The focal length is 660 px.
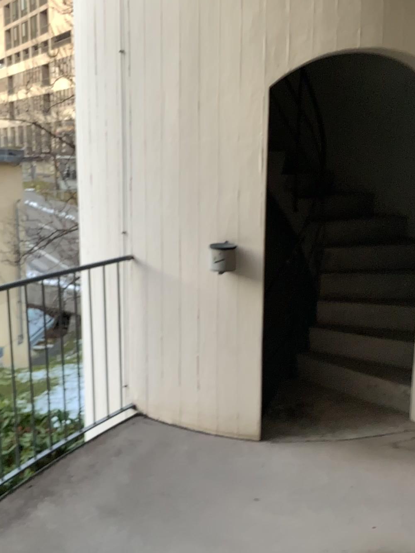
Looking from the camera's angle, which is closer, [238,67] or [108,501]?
[108,501]

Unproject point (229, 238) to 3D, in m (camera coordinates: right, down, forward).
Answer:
(0.12, -0.22, 3.72)

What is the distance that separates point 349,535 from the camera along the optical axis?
2.93 metres

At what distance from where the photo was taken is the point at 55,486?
325 cm

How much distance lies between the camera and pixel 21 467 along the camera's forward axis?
326 centimetres

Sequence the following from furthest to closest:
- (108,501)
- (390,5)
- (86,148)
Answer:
(86,148), (390,5), (108,501)

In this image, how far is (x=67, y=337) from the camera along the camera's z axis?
356 centimetres

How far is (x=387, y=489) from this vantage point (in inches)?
132

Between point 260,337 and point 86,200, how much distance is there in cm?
157

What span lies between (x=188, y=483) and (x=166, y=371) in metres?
0.85

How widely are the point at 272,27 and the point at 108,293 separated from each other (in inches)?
75.9

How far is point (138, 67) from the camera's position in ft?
12.6

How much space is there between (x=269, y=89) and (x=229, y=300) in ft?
4.87

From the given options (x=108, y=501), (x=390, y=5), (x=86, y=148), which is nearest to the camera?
(x=108, y=501)

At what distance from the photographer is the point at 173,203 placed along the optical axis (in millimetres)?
3829

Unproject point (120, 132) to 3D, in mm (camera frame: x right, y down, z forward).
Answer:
(-528, -872, 3999)

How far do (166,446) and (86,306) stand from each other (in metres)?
1.12

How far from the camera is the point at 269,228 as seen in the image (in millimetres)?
4804

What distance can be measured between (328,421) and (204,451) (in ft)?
3.02

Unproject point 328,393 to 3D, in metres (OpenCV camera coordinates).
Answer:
(0.84, 0.81, 4.66)

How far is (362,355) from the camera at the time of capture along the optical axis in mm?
4839

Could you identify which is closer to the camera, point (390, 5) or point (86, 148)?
point (390, 5)
